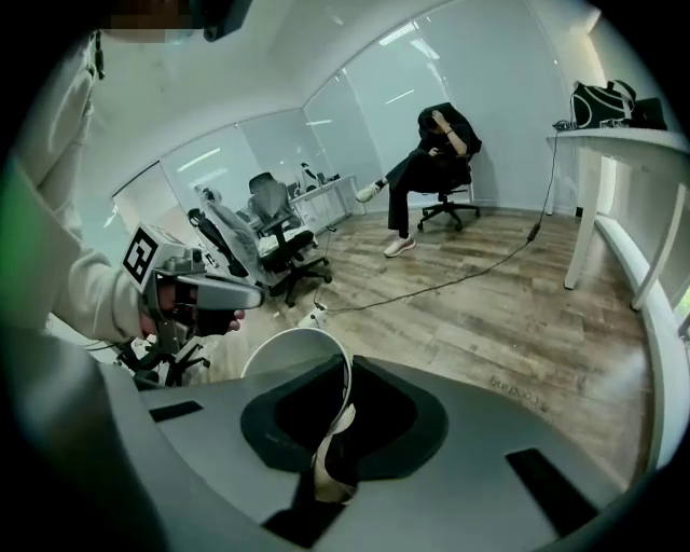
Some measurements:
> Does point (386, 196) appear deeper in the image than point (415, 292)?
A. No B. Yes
B.
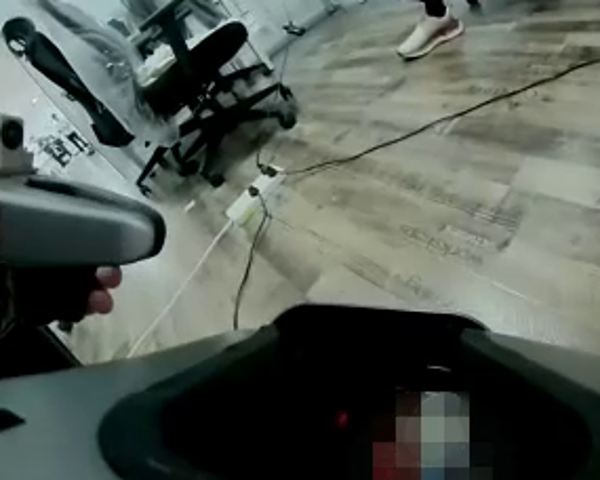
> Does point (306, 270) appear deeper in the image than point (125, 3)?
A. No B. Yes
A.
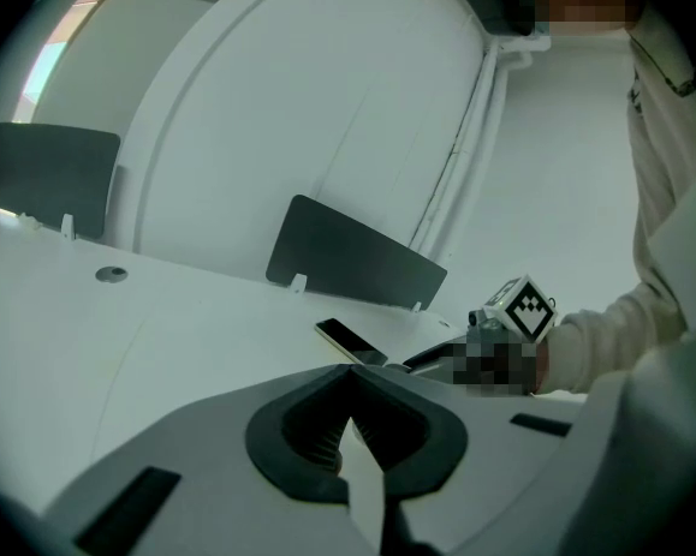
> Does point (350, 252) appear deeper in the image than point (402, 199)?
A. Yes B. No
B.
